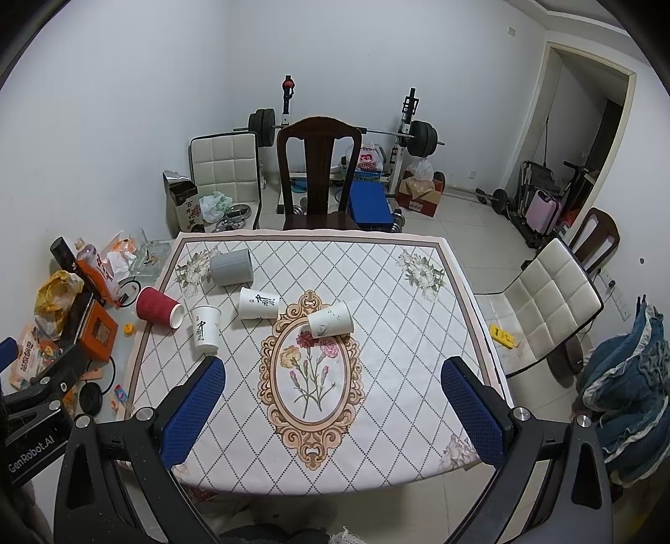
1. If someone behind the camera can't find the white paper cup @ column 333, row 320, should I say check to the right or left of the grey cup @ column 229, row 269?
right
2. Looking through the camera, which side of the white paper cup @ column 333, row 320 does the plain white cup @ column 205, row 316 sit on, right or left?
left
3. If a hand at the photo's centre reaches for the red ribbed cup @ column 154, row 306, does it go left or right?
left
